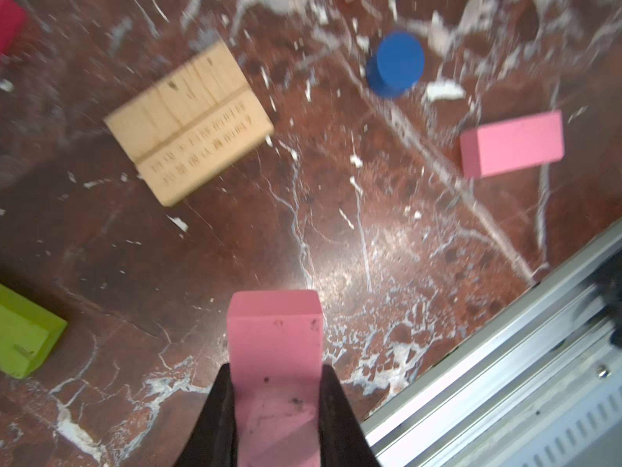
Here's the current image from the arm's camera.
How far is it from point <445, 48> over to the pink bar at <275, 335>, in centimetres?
20.1 centimeters.
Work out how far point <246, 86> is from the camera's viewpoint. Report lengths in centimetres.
14.1 centimeters.
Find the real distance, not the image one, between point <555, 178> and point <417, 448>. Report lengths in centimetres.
21.2 centimeters.
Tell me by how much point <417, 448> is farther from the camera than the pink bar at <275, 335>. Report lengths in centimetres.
12.9 centimeters.
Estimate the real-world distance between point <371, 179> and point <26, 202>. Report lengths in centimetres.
20.7 centimeters.
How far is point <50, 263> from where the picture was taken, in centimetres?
13.9 centimeters.
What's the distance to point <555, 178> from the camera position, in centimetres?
20.9 centimeters.
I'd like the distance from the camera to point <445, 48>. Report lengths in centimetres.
18.1 centimeters.
